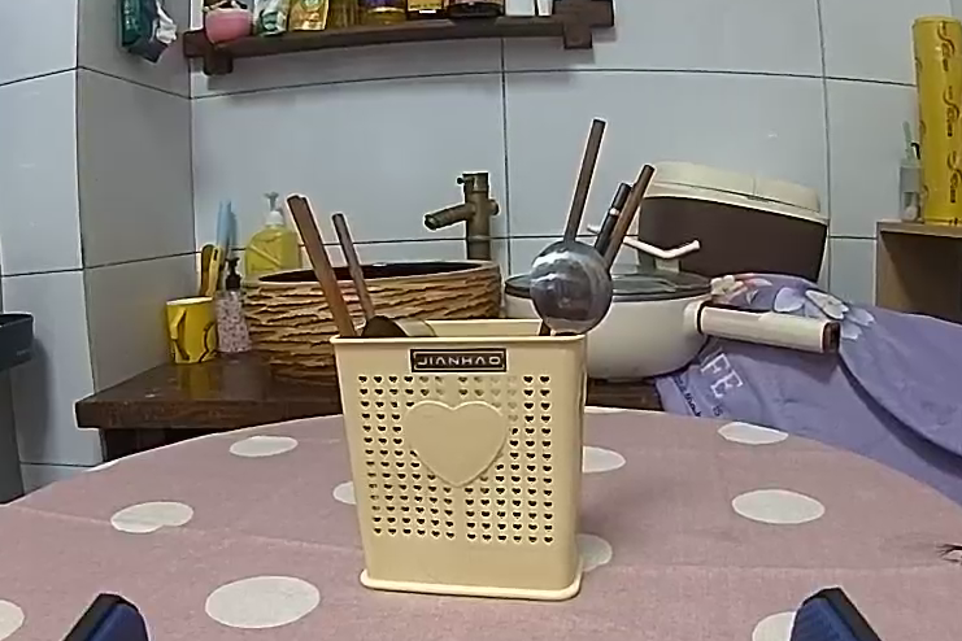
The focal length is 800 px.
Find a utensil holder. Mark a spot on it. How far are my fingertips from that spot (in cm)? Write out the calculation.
Where the fingertips would meet: pixel (472, 584), depth ≈ 12.9 cm
Utensil holder: pixel (464, 419), depth ≈ 43.8 cm
Forward = object depth − fingertip depth = 43.8 − 12.9 = 30.9 cm
Right of the fingertips ≈ -0.2 cm
Down from the fingertips ≈ -0.6 cm
Straight-line distance = √(forward² + right² + down²) = √(30.9² + (-0.2)² + (-0.6)²) = 30.9 cm
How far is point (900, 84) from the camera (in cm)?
128.5
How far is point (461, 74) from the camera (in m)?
1.36
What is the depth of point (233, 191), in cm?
142.9
